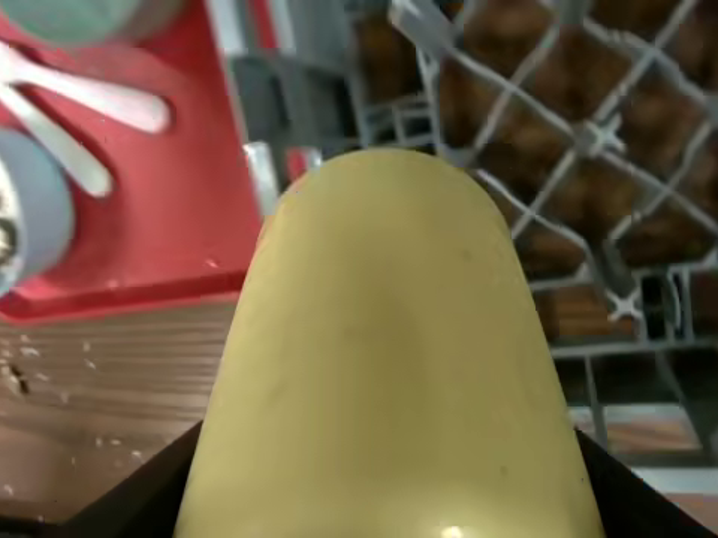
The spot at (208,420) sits 78 mm from the camera.
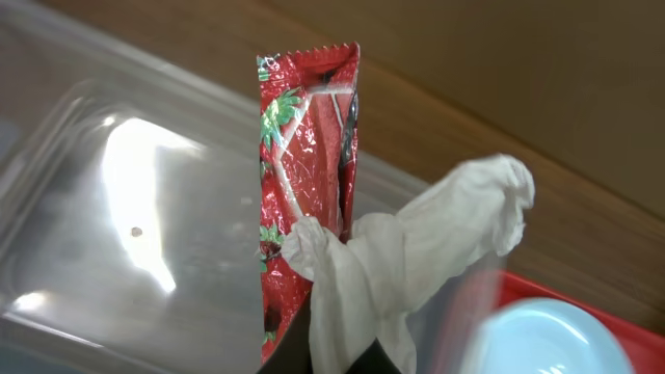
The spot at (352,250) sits 80 mm from the camera.
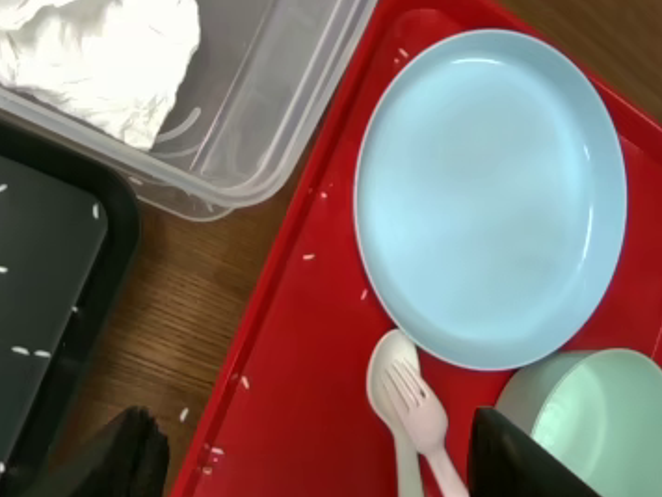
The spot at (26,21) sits 226 mm from the camera.
